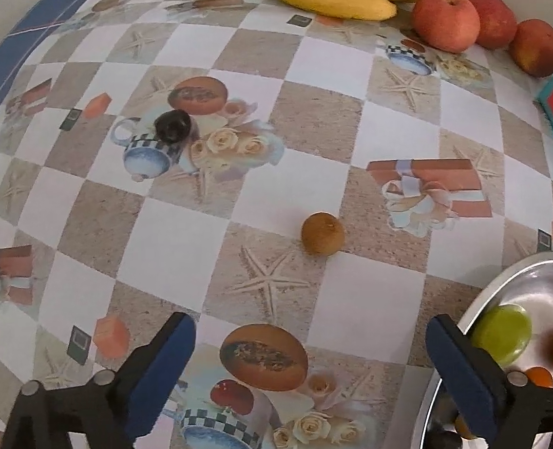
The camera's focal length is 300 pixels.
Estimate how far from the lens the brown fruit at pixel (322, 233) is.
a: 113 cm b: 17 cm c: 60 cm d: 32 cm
b
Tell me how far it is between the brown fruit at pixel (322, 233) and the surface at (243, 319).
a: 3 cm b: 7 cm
b
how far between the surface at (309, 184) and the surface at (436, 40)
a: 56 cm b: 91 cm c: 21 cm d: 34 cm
c
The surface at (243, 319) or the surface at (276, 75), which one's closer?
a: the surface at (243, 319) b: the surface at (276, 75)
a
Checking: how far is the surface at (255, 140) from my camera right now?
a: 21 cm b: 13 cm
a
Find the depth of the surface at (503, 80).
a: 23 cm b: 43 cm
a
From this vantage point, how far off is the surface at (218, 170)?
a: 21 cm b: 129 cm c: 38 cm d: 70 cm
a
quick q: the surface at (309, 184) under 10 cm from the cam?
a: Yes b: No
b
